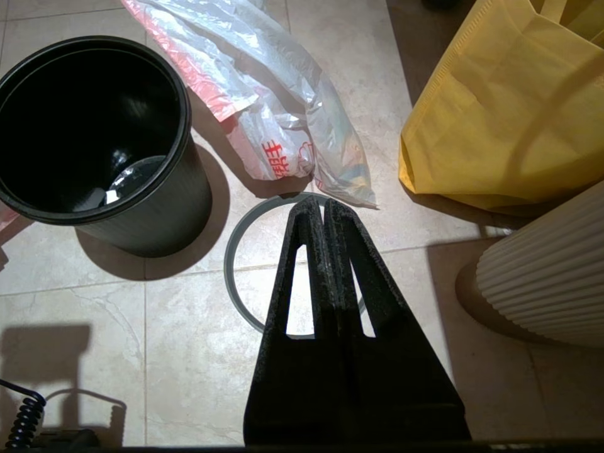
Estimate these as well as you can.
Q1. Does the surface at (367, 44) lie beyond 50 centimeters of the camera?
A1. Yes

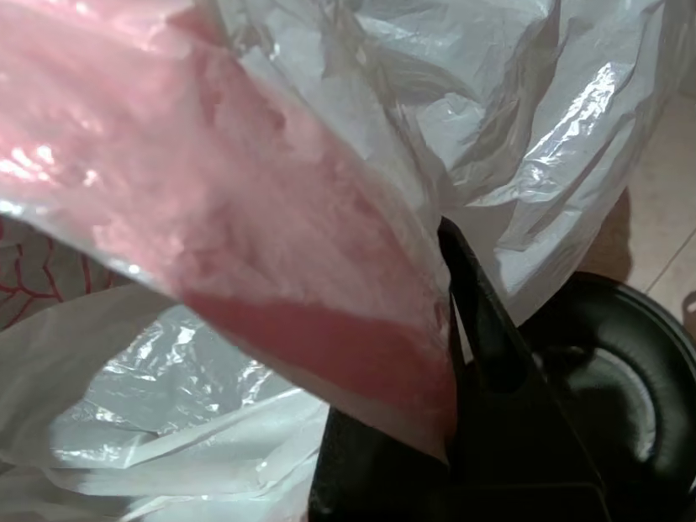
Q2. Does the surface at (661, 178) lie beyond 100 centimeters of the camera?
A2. No

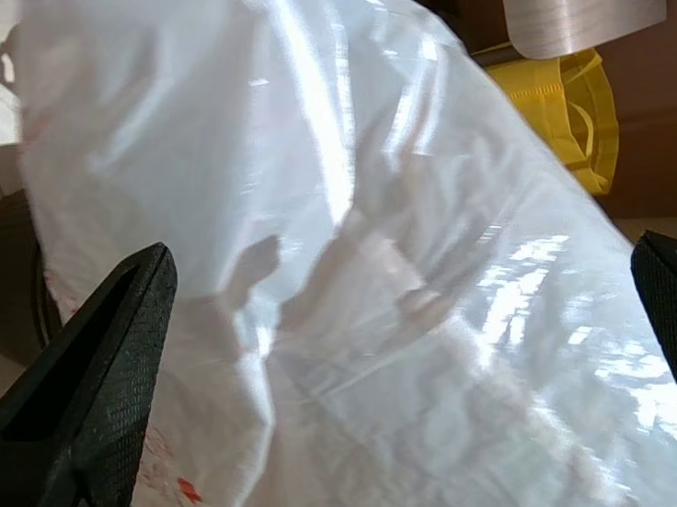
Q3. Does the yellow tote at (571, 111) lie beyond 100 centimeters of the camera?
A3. No

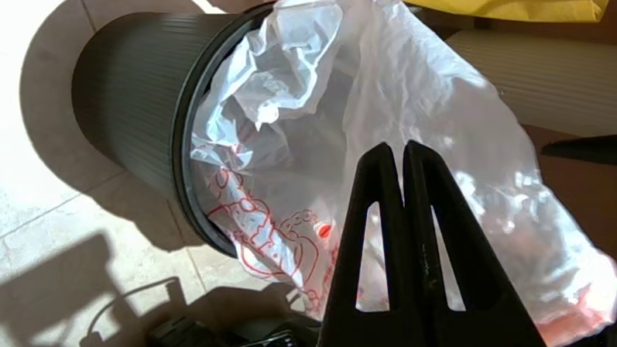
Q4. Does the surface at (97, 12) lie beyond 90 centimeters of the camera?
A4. No

